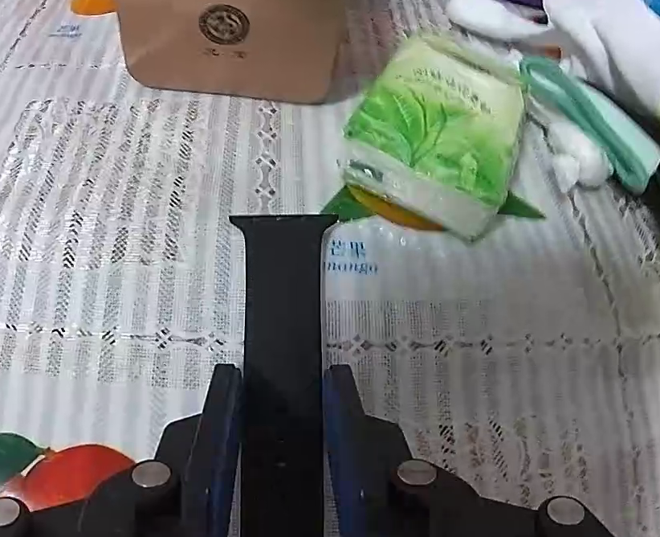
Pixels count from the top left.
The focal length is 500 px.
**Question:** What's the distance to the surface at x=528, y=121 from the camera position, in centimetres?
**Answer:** about 20 cm

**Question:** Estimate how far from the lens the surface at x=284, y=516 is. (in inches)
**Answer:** about 4 in

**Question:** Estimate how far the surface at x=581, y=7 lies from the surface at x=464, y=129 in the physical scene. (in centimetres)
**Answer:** about 12 cm

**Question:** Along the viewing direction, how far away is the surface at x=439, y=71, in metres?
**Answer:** about 0.16 m

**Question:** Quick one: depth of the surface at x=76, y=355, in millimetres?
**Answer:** about 123 mm

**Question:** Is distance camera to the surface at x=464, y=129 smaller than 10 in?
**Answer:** yes

